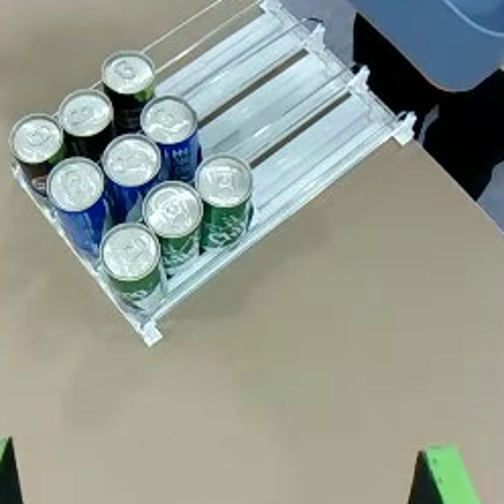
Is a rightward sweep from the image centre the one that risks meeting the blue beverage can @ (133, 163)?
no
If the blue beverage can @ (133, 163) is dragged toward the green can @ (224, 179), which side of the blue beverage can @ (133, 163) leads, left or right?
right
